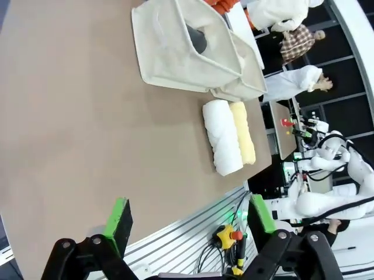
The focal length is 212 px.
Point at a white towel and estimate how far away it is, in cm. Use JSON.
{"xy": [222, 137], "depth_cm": 57.2}
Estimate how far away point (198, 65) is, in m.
0.420
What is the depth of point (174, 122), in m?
0.504
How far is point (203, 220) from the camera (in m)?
0.763
